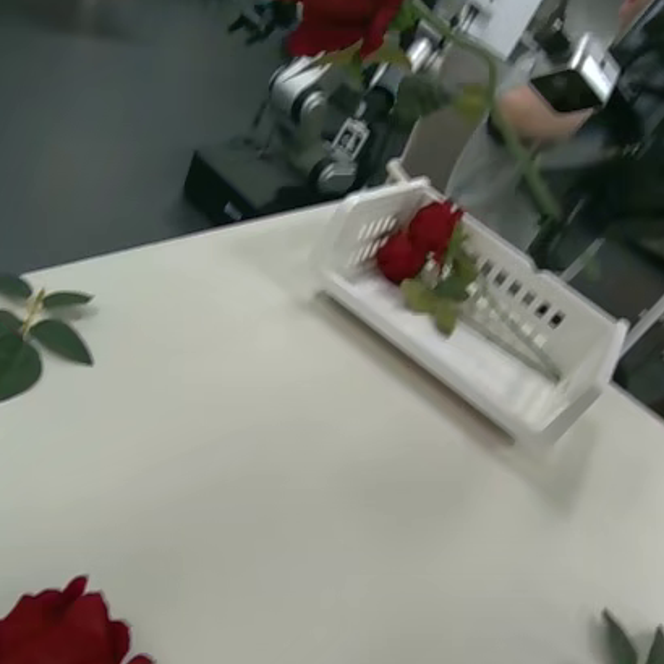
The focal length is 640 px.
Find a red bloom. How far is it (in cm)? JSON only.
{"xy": [434, 227], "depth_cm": 86.6}
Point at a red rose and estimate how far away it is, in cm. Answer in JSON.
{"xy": [51, 655], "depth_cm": 30.2}
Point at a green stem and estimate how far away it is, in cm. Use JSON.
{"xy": [544, 201], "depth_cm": 43.6}
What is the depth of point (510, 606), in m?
0.559
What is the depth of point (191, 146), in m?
2.833
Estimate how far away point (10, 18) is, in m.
2.948
